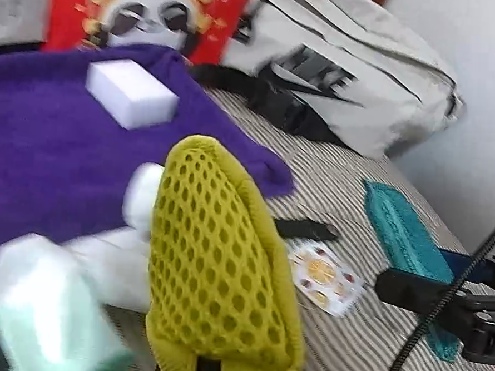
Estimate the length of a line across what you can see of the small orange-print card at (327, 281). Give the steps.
Actual size ≈ 6.7 cm
Edge pixels: (290, 248), (353, 305)
Size in the image = sqrt((353 - 290)^2 + (305 - 248)^2) = 85 px
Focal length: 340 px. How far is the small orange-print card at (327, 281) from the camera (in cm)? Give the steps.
Depth = focal length * actual size / size in the image = 340 * 6.7 / 85 = 26.8 cm
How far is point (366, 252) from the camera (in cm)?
30.4
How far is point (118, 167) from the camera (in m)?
0.251
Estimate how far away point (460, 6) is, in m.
0.398
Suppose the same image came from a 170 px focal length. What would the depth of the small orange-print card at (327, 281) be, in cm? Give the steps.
Depth = focal length * actual size / size in the image = 170 * 6.7 / 85 = 13.4 cm
